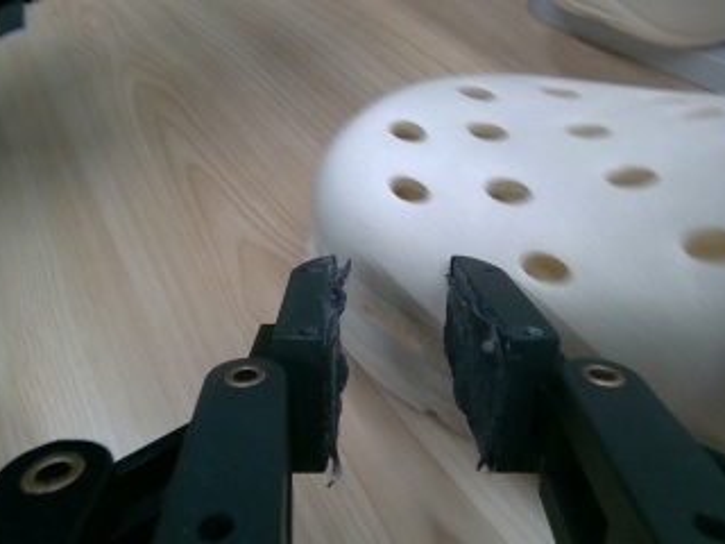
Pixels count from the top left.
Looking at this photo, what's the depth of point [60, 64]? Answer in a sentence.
In camera coordinates, point [60, 64] has a depth of 12.1 inches.
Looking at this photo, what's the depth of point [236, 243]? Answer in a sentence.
In camera coordinates, point [236, 243] has a depth of 8.0 inches.
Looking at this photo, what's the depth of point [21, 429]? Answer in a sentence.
In camera coordinates, point [21, 429] has a depth of 6.9 inches.
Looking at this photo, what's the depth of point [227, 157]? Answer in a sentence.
In camera coordinates, point [227, 157] has a depth of 9.1 inches.
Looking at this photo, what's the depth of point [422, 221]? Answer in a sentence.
In camera coordinates, point [422, 221] has a depth of 5.2 inches.
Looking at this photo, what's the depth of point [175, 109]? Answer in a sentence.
In camera coordinates, point [175, 109] has a depth of 10.2 inches.
